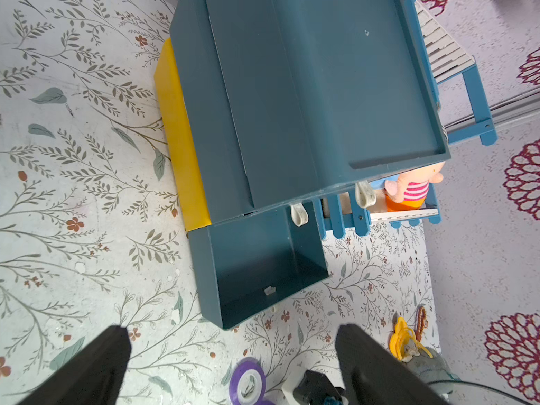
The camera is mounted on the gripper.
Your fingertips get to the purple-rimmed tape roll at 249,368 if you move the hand 0.01m right, 0.24m down and 0.12m forward.
